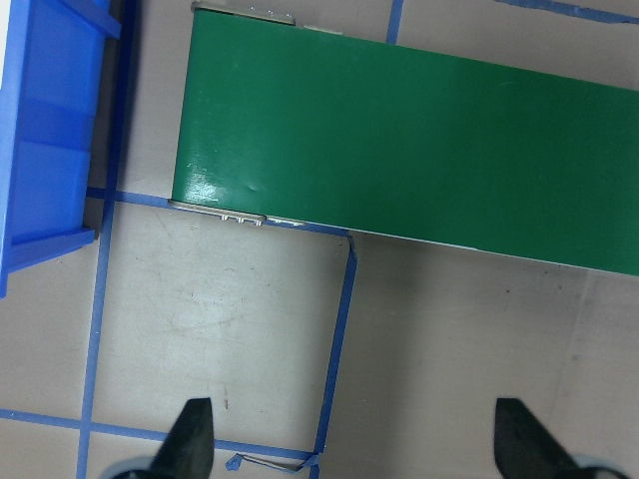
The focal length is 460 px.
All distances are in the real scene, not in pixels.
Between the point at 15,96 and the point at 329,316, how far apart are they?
0.316 meters

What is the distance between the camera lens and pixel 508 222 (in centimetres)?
38.6

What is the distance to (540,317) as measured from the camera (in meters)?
0.474

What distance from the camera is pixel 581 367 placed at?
482mm

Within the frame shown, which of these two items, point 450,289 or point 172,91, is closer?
point 172,91

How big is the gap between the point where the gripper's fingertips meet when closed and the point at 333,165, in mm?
247

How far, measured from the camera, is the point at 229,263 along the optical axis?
1.501 ft

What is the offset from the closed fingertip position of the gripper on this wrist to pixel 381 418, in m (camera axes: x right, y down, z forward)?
(0.050, 0.128, 0.323)

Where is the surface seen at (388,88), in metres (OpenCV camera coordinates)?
(0.053, -0.123, 0.370)

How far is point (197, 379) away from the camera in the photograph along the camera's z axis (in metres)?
0.472

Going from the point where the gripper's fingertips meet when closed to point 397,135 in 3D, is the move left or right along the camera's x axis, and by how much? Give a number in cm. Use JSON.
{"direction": "right", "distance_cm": 4.9}

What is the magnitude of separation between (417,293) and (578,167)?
183 mm

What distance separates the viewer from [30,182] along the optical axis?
1.120 ft

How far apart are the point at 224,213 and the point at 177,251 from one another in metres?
0.104

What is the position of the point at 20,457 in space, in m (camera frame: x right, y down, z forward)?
(-0.314, 0.225, 0.478)

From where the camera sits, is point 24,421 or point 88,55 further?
point 24,421

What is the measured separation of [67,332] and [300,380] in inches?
9.37

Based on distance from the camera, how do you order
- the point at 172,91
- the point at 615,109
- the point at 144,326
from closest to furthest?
1. the point at 615,109
2. the point at 172,91
3. the point at 144,326

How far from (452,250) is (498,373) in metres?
0.140

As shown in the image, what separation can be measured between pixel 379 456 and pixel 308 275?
0.685 ft

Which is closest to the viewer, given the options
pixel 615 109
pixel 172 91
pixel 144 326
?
pixel 615 109

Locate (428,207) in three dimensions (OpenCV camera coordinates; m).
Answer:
(0.088, -0.028, 0.382)

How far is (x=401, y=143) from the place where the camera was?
1.235 ft

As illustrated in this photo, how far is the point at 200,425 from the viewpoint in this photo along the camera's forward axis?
0.429ft

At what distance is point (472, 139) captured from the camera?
0.378 m

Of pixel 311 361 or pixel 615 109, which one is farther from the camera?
pixel 311 361

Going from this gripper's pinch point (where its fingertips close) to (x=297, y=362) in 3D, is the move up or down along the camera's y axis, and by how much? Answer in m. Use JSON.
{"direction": "down", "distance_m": 0.067}
